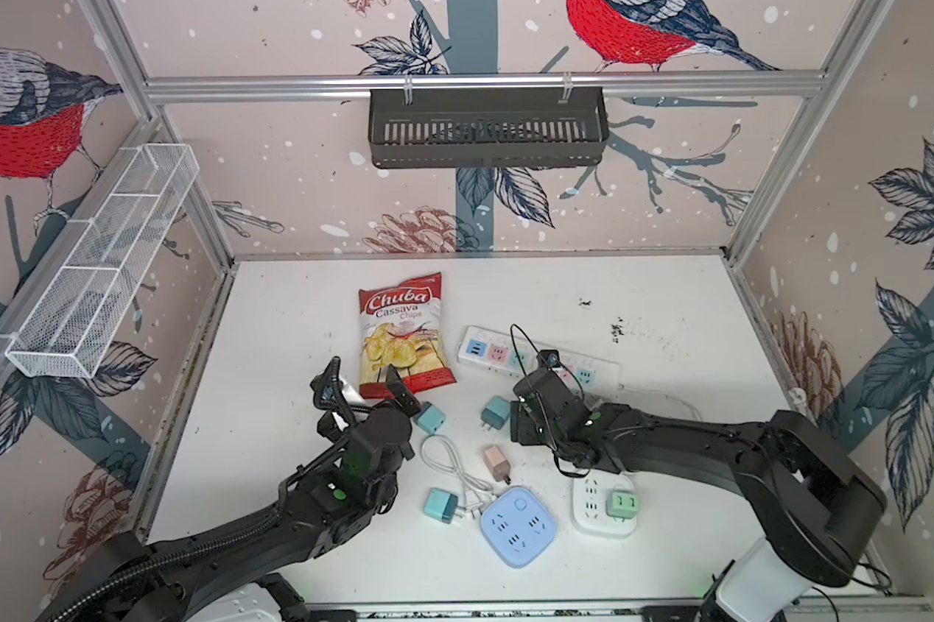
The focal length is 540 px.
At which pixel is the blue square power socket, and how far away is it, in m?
(518, 523), 0.826 m
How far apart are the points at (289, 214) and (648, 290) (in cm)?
81.4
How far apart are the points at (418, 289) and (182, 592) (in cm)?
73.4
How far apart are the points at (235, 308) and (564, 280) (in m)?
0.721
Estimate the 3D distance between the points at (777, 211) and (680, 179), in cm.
21.6
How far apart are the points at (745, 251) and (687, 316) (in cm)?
26.2
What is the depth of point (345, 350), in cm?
107.0
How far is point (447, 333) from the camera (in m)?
1.093
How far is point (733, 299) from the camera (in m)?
1.152
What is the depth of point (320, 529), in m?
0.576
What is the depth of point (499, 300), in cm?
114.6
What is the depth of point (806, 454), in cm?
48.3
